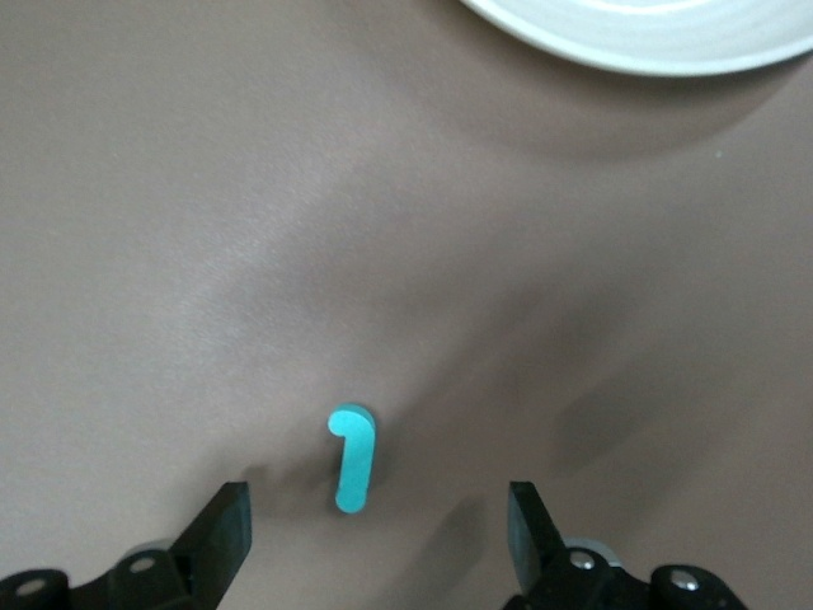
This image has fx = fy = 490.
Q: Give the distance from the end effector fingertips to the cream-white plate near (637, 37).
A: 168 millimeters
